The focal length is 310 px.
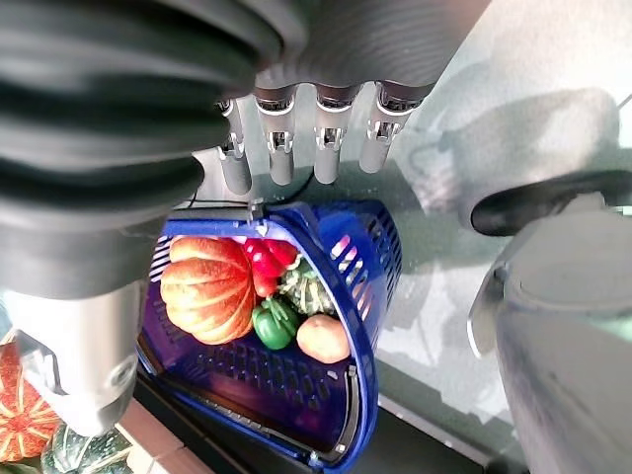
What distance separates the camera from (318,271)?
27.3 cm

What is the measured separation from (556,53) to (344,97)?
19.41 inches

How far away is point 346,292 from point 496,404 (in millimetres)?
554

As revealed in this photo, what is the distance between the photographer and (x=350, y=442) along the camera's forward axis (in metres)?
0.35

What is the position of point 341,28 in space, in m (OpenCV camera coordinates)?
(0.009, -0.048, 0.068)

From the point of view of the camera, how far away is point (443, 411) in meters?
0.69

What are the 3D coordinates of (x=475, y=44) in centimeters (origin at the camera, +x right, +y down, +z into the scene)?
(26.0, -30.5, 46.4)

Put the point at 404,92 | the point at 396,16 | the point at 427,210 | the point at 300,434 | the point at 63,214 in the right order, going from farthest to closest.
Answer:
1. the point at 427,210
2. the point at 300,434
3. the point at 404,92
4. the point at 396,16
5. the point at 63,214

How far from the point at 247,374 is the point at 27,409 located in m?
0.37

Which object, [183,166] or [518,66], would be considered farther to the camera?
[518,66]

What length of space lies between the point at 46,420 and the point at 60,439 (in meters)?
0.06

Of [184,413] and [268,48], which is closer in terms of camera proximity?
[268,48]

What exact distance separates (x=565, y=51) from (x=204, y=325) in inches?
25.47

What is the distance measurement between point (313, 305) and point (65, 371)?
47.0 centimetres

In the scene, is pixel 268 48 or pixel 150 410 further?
pixel 150 410

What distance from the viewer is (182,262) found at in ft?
1.62

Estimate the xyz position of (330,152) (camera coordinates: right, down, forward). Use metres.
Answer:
(0.016, -0.055, 0.173)

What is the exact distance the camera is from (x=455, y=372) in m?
0.65

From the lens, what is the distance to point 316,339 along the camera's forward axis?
485mm

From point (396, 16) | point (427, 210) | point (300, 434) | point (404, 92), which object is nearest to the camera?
point (396, 16)

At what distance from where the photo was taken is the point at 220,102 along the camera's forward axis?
65 millimetres

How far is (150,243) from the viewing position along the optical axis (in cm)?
6.1

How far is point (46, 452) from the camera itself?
0.51m
